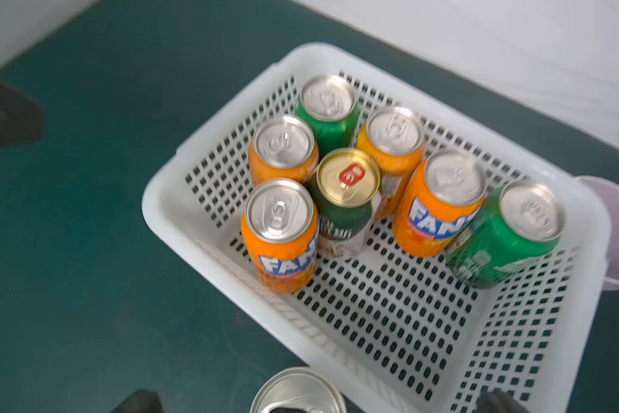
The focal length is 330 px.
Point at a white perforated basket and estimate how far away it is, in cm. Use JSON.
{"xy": [416, 342], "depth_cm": 34.1}
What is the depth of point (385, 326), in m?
0.344
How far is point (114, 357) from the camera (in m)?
0.323
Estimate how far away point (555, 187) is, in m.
0.313
